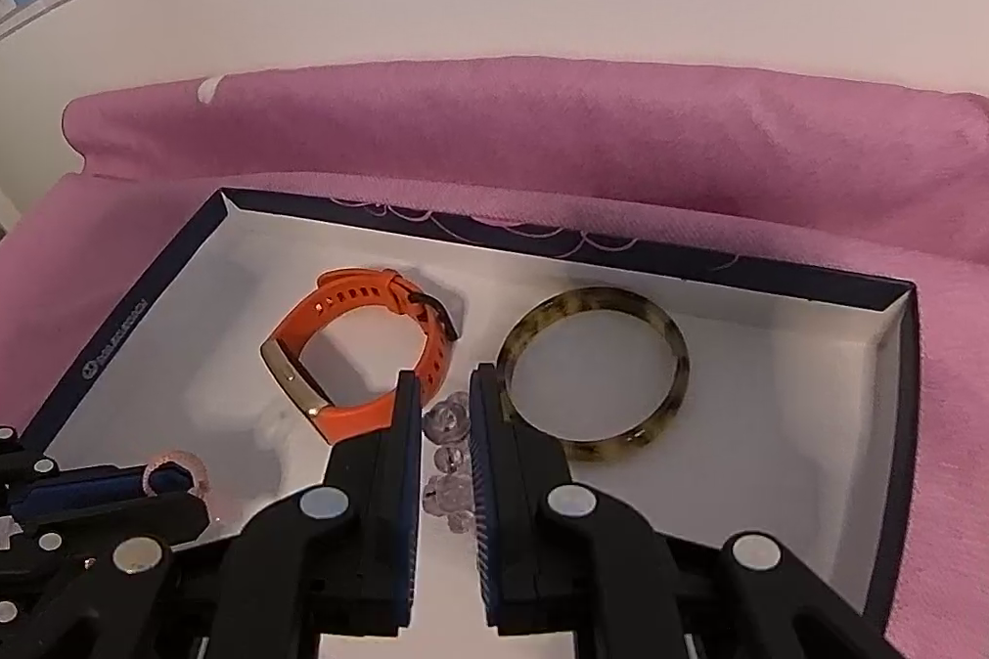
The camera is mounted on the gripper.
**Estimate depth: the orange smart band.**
About 23.0cm.

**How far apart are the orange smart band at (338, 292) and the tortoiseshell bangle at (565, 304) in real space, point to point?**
About 8.7cm.

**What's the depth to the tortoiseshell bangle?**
About 20.0cm.

